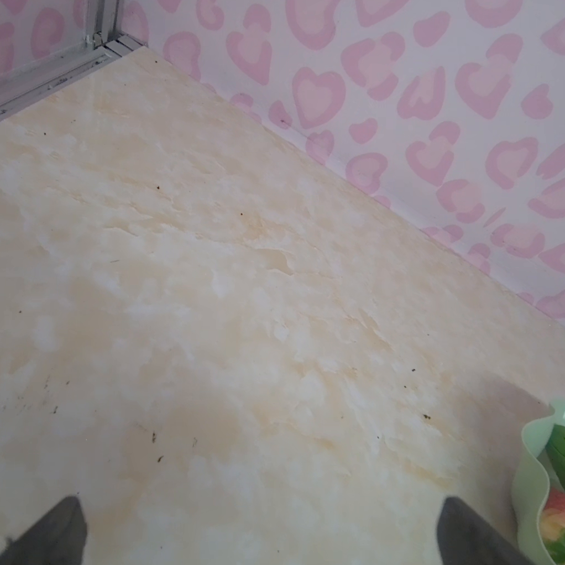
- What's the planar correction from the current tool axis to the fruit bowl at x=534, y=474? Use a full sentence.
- The sideways and vertical offset from the gripper's axis to the fruit bowl at x=534, y=474 is 22 cm right and 15 cm down.
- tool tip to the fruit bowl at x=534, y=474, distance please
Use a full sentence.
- The separation between the fingertips and the fruit bowl at x=534, y=474 measures 30 cm.
